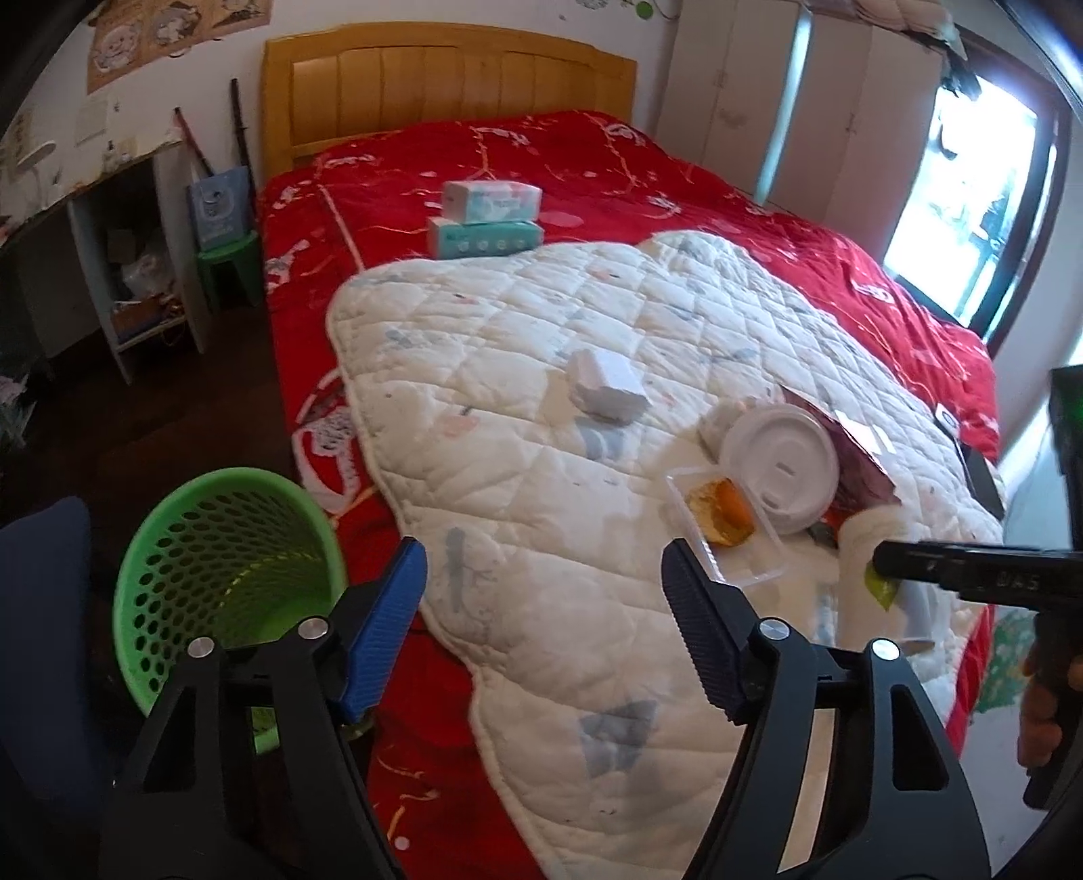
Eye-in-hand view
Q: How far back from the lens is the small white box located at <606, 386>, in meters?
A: 0.29m
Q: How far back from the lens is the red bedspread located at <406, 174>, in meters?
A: 0.87m
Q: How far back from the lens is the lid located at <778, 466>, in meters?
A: 0.25m
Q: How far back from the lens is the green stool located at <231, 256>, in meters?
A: 1.09m
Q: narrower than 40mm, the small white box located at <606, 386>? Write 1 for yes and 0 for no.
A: 0
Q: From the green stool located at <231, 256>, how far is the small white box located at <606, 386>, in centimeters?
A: 155cm
